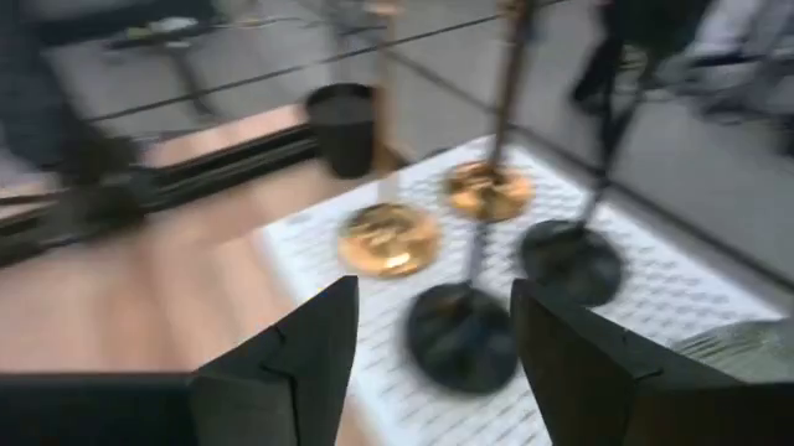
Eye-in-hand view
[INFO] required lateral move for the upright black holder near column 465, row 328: right
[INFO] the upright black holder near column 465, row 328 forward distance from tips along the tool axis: 8.7 centimetres
